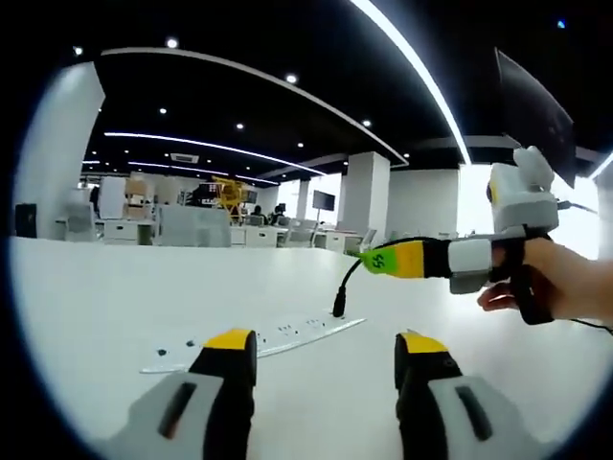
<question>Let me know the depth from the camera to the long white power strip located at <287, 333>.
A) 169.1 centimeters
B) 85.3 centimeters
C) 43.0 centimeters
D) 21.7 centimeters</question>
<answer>D</answer>
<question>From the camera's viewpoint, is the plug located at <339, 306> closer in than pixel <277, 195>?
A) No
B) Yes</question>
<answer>B</answer>
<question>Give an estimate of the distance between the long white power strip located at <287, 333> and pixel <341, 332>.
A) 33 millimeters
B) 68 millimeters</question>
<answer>B</answer>
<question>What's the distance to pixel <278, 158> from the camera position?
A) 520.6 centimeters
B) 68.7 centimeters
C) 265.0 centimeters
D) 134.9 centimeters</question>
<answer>A</answer>
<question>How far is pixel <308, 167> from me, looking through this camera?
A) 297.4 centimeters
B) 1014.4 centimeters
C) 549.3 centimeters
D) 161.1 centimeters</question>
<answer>C</answer>
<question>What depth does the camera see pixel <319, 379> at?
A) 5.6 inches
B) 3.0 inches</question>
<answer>A</answer>
